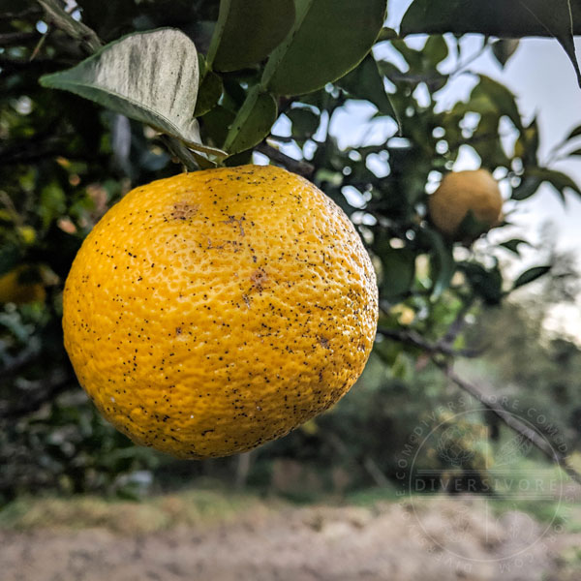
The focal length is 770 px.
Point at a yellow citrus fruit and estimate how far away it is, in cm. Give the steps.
Position in the image: (220, 311)
Edges: (72, 360), (368, 259)
Apparent size = √((368 − 72)² + (360 − 259)²) = 313 px
Physical size ≈ 7.8 cm
Distance from the camera = focal length × physical size ÷ apparent size = 770 × 7.8 ÷ 313 = 19.2 cm
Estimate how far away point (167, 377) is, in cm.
19.0
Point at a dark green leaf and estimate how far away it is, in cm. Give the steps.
Position in the image: (143, 82)
Edges: (43, 76), (196, 98)
Apparent size = √((196 − 43)² + (98 − 76)²) = 155 px
Physical size ≈ 3.4 cm
Distance from the camera = focal length × physical size ÷ apparent size = 770 × 3.4 ÷ 155 = 16.9 cm
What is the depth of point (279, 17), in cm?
18.2
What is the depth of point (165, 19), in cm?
23.1
